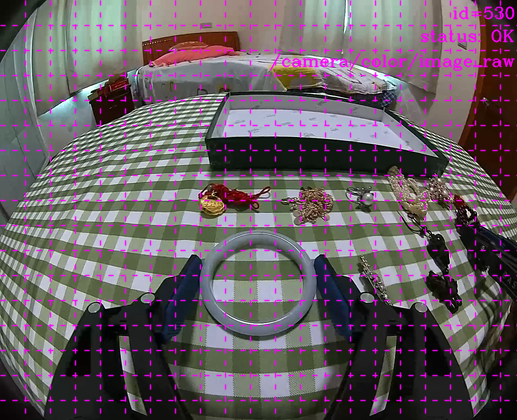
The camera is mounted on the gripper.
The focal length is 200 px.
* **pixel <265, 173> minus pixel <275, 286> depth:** 8.1 cm
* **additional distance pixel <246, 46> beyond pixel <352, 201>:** 190.8 cm
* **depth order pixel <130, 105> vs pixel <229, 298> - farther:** Pixel <130, 105>
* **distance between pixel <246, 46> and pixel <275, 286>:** 302.4 cm
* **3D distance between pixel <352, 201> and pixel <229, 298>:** 13.3 cm
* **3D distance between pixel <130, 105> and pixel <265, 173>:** 209.4 cm
